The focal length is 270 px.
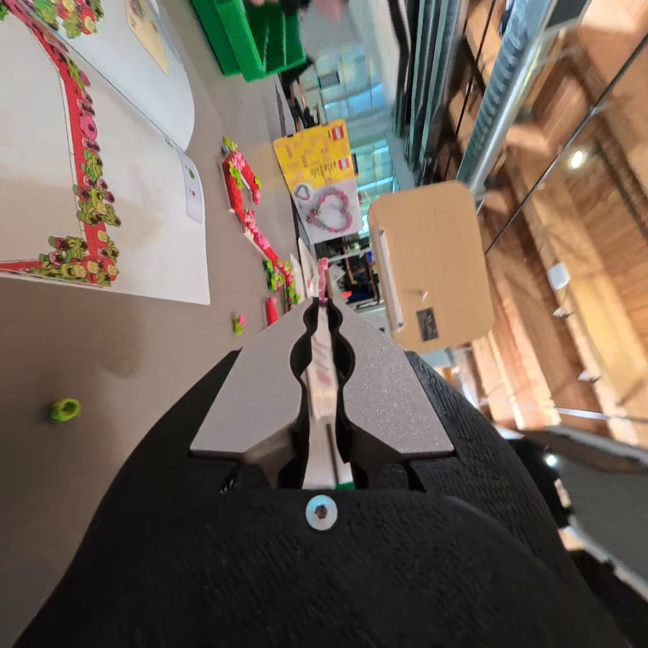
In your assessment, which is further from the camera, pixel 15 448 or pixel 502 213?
pixel 502 213

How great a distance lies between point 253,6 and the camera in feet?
1.498

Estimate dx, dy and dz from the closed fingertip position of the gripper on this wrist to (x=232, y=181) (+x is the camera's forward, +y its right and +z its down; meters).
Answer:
(0.121, -0.092, -0.130)

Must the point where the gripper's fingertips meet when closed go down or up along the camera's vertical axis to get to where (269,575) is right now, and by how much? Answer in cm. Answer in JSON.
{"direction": "down", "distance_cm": 5.3}

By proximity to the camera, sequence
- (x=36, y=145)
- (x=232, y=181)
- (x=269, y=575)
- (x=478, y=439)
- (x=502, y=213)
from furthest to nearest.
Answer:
1. (x=502, y=213)
2. (x=232, y=181)
3. (x=36, y=145)
4. (x=478, y=439)
5. (x=269, y=575)

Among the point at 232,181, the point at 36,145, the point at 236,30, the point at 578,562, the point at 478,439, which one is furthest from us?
the point at 578,562

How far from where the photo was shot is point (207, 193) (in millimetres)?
237

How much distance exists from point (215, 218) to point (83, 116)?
0.119 meters

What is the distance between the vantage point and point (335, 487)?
0.428 metres

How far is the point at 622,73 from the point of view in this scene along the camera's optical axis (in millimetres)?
1847

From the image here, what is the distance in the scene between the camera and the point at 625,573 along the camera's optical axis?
0.405 m

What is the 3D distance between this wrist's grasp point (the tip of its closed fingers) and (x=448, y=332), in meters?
0.513

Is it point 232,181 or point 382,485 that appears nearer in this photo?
point 382,485

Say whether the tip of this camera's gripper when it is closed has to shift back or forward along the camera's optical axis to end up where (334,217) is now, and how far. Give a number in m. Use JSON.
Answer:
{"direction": "forward", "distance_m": 0.491}

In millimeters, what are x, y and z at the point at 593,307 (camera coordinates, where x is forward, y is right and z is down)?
(2902, 2873, -171)

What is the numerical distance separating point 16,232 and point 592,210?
4341mm

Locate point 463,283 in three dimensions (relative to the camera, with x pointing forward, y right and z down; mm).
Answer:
(585, 300, -87)

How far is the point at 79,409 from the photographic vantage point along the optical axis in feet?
0.332

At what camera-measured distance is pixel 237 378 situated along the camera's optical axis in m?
0.085

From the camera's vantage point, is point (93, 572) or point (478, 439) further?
point (478, 439)

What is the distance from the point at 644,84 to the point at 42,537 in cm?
375.3

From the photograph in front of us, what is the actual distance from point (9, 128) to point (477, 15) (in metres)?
6.398

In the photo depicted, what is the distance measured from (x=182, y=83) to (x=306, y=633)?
0.295 meters

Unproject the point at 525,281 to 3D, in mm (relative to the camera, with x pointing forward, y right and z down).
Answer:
(4257, 3152, -669)

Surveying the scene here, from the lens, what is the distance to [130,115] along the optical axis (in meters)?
0.156

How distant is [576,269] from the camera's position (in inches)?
118.90

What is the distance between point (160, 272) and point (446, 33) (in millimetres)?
6230
